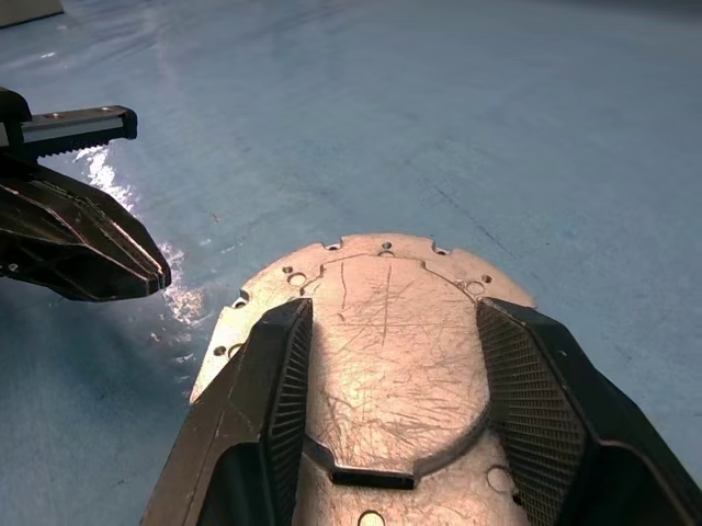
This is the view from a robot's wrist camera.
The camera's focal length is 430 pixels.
Am I right that the surface at (236, 46) is closer to the camera than the surface at (336, 294), or not? (Y/N)

N

How far off is the lid at pixel (384, 328) from whoever took this picture?

about 108 mm

Farther one, the surface at (540, 354) or the surface at (636, 179)?

the surface at (636, 179)

farther from camera: the surface at (86, 218) than the surface at (389, 403)? (Y/N)

Y

Measure how far the surface at (86, 218) and the lid at pixel (384, 328) are from each other.

about 91 mm

I'd like the distance from the camera to the surface at (88, 221).

about 123 mm

Let me check the distance from the surface at (236, 46) to the surface at (540, 354).

about 467 mm

